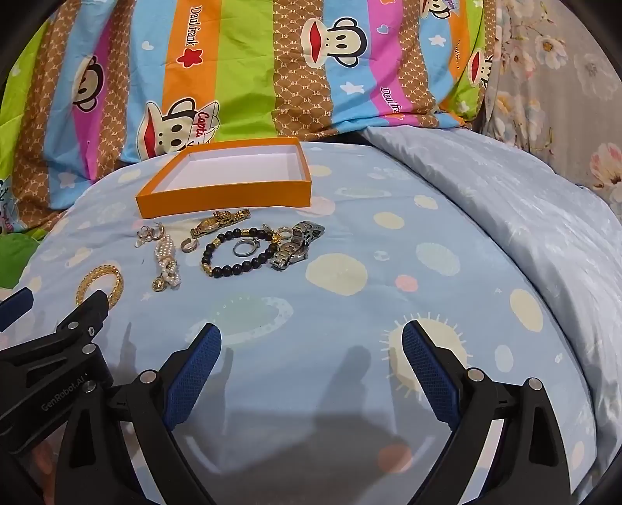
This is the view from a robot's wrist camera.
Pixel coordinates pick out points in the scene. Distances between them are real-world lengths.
distance point column 122, row 269 to point column 419, row 113 = 31 in.
measured depth of point column 419, row 113 = 23 in.
Euclidean distance point column 286, row 159 to point column 333, row 95 = 11 in.
point column 459, row 140 → point column 145, row 251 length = 30 in.
point column 286, row 159 depth from viewpoint = 15 in.
